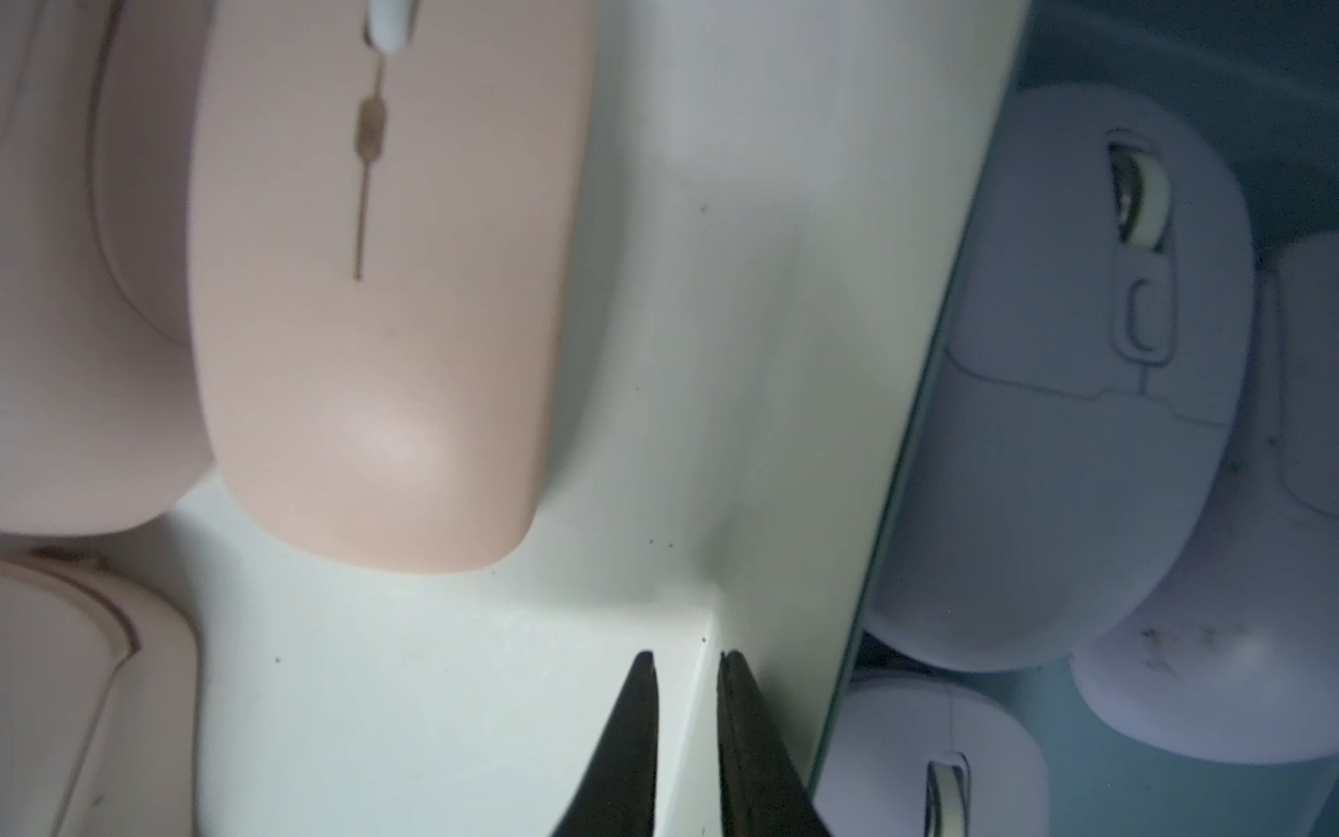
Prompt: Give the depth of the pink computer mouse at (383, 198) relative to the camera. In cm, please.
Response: 6.8

